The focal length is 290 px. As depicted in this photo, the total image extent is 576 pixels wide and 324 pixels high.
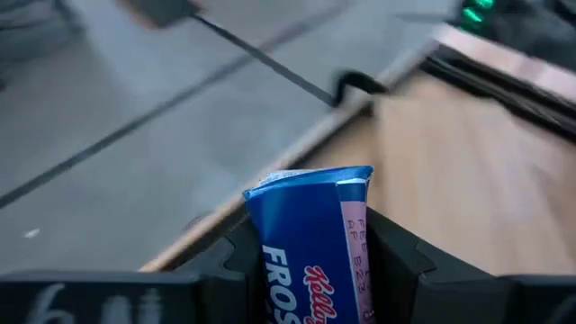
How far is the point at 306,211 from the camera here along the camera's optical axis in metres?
0.070

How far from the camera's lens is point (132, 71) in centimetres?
199.1

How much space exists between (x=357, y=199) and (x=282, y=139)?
1505 millimetres

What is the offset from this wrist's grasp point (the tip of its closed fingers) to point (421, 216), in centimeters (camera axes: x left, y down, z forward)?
(-14.4, 4.2, 22.9)

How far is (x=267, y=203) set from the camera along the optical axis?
73mm

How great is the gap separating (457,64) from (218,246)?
1.982ft

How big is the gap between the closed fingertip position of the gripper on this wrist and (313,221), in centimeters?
4.1

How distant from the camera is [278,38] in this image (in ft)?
6.987

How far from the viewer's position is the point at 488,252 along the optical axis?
0.312m

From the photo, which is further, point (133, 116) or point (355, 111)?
point (133, 116)

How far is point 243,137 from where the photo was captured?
1589 mm

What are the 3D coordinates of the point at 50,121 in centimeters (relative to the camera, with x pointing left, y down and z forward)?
(145.1, -26.3, 174.9)

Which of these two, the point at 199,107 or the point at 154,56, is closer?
the point at 199,107

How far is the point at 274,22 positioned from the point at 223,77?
72.8 cm

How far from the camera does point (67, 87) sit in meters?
1.925

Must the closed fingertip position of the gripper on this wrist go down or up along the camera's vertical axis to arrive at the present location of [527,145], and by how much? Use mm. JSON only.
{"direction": "up", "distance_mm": 48}

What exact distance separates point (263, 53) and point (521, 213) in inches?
76.76

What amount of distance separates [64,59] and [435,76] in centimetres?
254.9

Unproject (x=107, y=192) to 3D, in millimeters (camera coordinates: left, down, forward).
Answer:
(907, 138, 1438)

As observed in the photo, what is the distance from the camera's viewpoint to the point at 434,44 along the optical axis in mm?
568

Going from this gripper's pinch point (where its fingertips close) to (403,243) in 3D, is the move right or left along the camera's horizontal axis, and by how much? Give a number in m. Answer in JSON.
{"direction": "right", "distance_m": 0.018}

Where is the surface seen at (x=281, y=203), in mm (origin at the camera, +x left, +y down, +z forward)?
(2, 10, 71)

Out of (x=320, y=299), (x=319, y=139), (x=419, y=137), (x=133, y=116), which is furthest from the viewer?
(x=133, y=116)

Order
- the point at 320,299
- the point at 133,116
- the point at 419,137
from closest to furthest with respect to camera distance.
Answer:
the point at 320,299
the point at 419,137
the point at 133,116

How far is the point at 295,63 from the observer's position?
1.956 metres

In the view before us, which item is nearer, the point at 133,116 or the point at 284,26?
the point at 133,116

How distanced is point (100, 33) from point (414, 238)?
288.4cm
